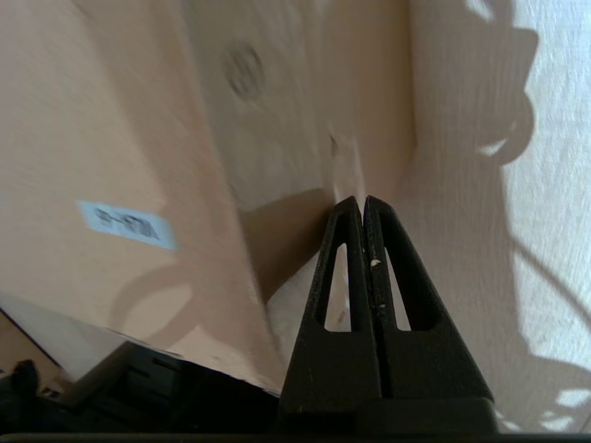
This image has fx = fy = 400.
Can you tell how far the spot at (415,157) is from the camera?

23.0 centimeters

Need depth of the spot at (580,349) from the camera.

24.9 centimeters

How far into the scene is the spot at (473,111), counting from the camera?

19.7 centimeters

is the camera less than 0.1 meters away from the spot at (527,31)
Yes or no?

No

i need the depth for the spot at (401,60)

19.2 centimeters

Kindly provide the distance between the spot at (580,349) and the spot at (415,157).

17.5 centimeters

